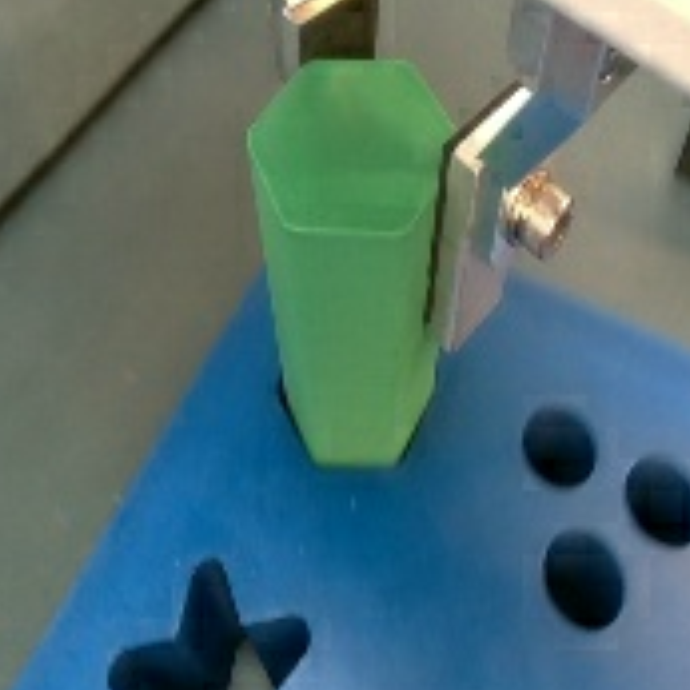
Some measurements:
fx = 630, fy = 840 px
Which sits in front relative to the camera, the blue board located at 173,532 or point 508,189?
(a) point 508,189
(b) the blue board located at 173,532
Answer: (a)
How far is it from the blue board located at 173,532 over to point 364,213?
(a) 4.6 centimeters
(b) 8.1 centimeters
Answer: (b)
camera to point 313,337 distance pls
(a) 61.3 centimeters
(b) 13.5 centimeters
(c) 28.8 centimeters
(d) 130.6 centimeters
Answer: (b)
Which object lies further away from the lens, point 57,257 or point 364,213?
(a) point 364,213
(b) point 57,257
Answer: (b)
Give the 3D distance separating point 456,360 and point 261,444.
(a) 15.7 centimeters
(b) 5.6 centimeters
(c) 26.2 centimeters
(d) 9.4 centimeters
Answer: (b)
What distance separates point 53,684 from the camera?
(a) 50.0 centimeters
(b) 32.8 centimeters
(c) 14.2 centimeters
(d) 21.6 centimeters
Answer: (c)
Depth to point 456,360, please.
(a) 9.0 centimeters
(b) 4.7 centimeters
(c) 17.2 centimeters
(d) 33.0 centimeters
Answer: (c)
